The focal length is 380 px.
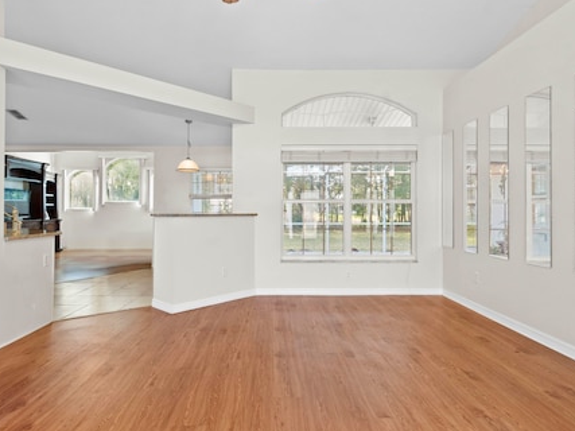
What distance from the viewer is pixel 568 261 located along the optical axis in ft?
11.3

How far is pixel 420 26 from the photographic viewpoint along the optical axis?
15.5ft

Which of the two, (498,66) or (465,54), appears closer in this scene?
(498,66)

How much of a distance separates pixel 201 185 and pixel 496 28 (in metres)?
6.73

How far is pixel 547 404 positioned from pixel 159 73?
5489 mm

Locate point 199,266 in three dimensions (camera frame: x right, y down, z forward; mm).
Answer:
(-1077, 610, 4474)

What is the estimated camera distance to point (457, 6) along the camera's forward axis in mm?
4502

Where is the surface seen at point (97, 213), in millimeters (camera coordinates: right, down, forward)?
(-5562, -56, 10376)

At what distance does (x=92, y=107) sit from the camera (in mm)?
7476

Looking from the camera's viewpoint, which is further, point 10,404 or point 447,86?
point 447,86

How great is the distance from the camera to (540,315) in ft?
12.2

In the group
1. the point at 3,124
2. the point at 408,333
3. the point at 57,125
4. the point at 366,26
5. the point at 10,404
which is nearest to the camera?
the point at 10,404

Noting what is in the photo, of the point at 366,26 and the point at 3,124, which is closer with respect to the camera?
the point at 3,124

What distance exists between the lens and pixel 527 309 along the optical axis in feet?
12.8

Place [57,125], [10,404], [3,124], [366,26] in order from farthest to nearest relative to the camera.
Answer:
[57,125], [366,26], [3,124], [10,404]

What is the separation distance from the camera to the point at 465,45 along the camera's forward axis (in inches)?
199

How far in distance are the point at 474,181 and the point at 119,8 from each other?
4638 mm

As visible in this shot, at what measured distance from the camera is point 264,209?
529 centimetres

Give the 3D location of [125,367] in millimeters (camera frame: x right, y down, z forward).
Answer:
(-1205, 1123, 2681)

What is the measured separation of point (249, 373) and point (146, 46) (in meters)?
4.26

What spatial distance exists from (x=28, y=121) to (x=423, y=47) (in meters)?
8.03

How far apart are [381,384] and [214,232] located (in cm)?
268

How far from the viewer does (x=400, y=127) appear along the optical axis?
215 inches
